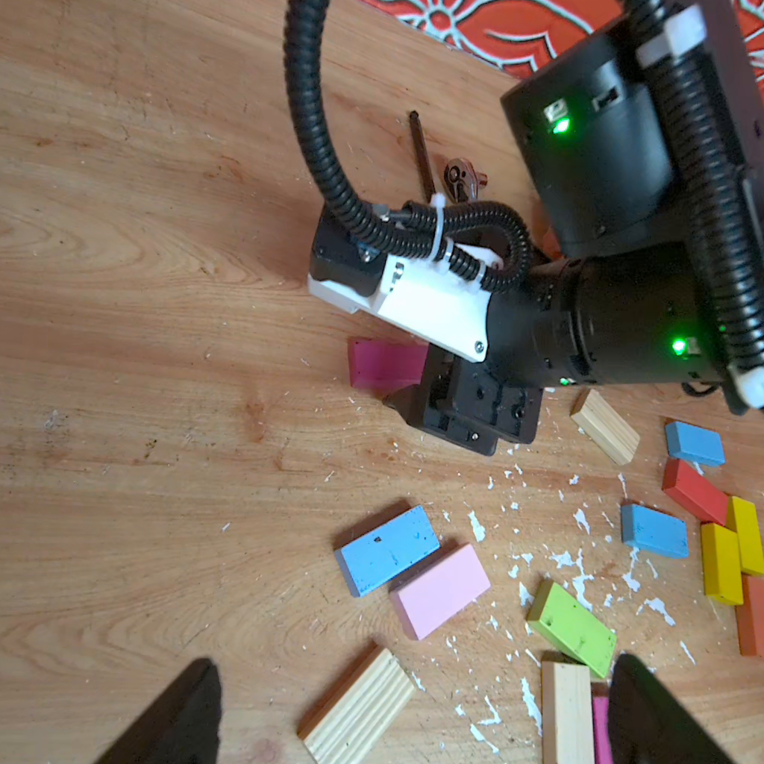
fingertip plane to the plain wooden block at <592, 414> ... 0.305m
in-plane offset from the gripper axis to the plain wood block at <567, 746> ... 0.095m to the right, 0.230m down
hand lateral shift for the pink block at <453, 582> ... 0.025m to the right
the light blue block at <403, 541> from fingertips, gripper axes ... 0.006m to the left, 0.125m down, 0.177m forward
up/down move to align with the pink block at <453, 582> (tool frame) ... 0.149m down
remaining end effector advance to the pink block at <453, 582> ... 0.169m
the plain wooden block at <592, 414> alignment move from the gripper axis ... 0.149m to the right, 0.112m down
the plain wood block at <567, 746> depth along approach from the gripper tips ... 0.122m
